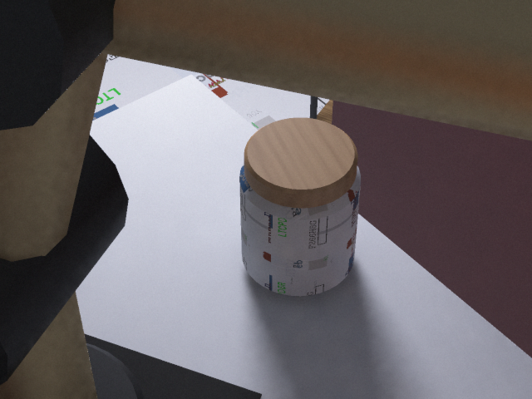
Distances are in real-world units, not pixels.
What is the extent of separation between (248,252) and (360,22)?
364 millimetres

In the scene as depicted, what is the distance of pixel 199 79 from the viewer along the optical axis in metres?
1.844

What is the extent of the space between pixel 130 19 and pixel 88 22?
0.019 meters

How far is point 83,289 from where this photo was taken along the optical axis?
0.657 m

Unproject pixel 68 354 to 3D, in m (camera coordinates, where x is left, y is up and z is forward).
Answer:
(0.092, -0.072, 0.478)

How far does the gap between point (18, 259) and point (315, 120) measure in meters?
0.267

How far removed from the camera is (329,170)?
597 mm

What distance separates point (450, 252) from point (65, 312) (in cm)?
53.7

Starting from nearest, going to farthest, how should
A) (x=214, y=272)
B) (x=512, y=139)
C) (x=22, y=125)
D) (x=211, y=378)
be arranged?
(x=22, y=125), (x=211, y=378), (x=214, y=272), (x=512, y=139)

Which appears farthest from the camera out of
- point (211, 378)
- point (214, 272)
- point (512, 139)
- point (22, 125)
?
point (512, 139)

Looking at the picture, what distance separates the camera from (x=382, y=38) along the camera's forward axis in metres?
0.294

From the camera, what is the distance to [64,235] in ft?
1.393

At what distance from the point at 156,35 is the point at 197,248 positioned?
0.391 meters

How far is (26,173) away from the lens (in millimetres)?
360

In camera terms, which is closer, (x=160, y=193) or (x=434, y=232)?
(x=160, y=193)

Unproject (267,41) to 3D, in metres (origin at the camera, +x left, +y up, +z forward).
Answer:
(0.000, 0.045, 0.297)

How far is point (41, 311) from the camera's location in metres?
0.418

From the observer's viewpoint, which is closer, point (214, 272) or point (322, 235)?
point (322, 235)

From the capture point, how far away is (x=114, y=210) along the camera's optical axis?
455mm

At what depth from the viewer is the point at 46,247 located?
411 mm

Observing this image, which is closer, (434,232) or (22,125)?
(22,125)

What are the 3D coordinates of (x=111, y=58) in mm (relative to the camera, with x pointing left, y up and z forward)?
(283, 259, 1889)

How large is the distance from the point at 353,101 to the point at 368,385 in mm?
316
